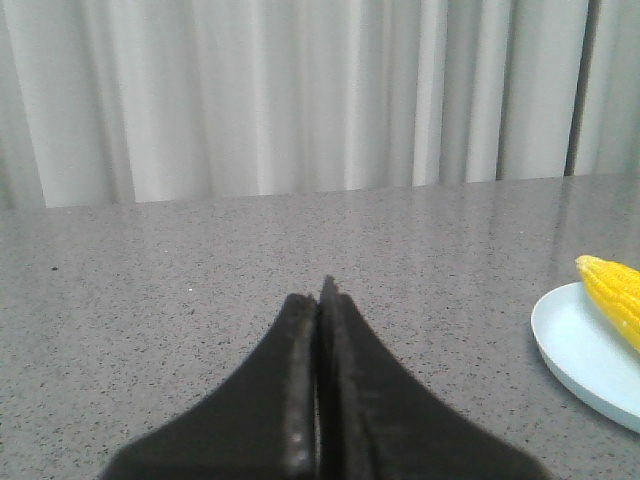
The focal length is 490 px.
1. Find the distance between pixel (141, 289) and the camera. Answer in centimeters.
48.1 cm.
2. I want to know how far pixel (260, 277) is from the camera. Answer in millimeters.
496 mm.
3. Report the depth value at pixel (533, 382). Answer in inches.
13.4 in.
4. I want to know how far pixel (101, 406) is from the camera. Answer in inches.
13.1 in.
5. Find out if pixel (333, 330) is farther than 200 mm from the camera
Nope.
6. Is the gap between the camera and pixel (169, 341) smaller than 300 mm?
Nope.
